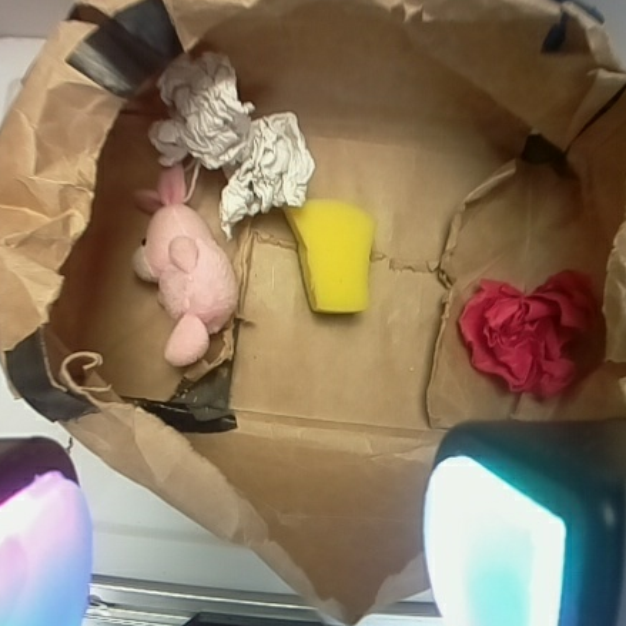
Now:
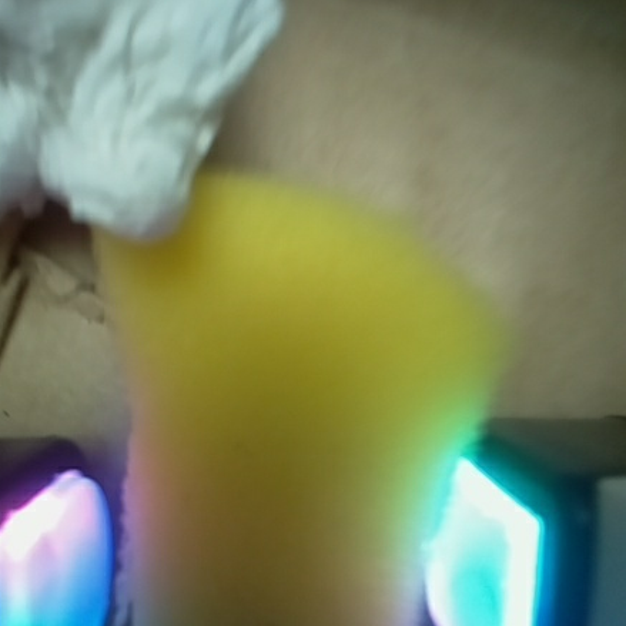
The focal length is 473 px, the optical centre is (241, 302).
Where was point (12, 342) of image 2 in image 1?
[254, 254]
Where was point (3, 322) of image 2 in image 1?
[251, 249]
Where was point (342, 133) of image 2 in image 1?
[332, 181]
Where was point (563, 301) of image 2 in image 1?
[405, 216]
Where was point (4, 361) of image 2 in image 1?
[253, 259]
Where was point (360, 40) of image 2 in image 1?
[332, 152]
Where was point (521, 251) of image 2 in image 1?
[390, 204]
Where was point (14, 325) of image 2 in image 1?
[254, 249]
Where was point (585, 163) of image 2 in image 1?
[406, 174]
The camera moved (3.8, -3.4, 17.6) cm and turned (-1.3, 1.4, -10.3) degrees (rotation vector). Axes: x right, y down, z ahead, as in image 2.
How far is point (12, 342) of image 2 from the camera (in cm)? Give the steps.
Match in image 1: (254, 254)
Lens distortion: small
Corrected for the turn = (254, 254) rotated by (1.3, -1.4, 10.3) degrees = (252, 245)
Shift in x = 252 - 12 = 240 px
Pixels from centre = 252 - 241 = 11 px
Depth = (focal length * move right - pixels from centre * move ahead) / shift = (473 * 3.8 - 11 * 17.6) / 240 = (1797.4 - 193.6) / 240 = 1603.8 / 240 = 6.7 cm
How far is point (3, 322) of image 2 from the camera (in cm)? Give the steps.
Match in image 1: (251, 249)
Lens distortion: small
Corrected for the turn = (251, 249) rotated by (1.3, -1.4, 10.3) degrees = (250, 240)
Shift in x = 250 - 3 = 247 px
Pixels from centre = 250 - 241 = 9 px
Depth = (focal length * move right - pixels from centre * move ahead) / shift = (473 * 3.8 - 9 * 17.6) / 247 = (1797.4 - 158.4) / 247 = 1639 / 247 = 6.6 cm
